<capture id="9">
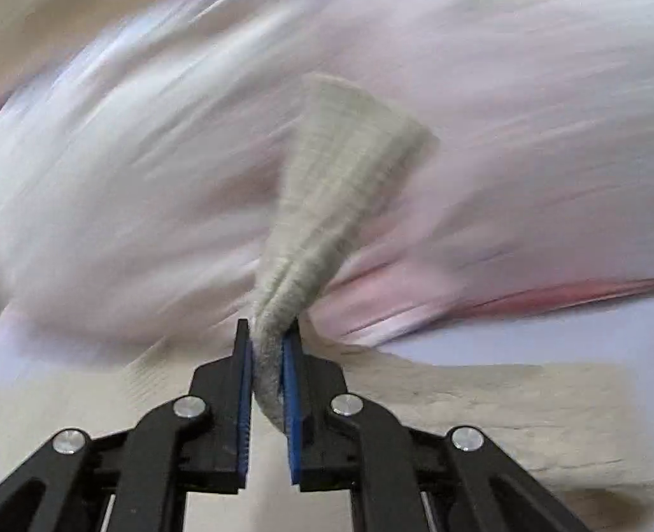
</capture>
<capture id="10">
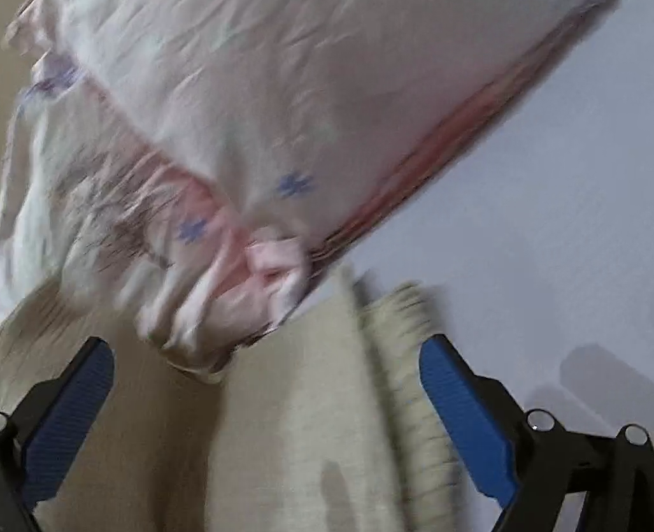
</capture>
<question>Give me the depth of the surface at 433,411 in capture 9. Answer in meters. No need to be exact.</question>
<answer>0.22</answer>
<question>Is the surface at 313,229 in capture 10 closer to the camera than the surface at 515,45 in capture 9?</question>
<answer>nope</answer>
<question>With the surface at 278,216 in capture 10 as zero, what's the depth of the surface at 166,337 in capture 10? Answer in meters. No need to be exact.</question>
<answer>0.07</answer>
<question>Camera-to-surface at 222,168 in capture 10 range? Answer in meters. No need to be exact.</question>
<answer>0.26</answer>
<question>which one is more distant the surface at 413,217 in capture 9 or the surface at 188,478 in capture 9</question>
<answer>surface at 413,217 in capture 9</answer>
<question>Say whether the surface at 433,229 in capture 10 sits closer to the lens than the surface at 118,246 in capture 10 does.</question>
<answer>yep</answer>
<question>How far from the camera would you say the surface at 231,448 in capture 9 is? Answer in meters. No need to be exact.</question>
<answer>0.07</answer>
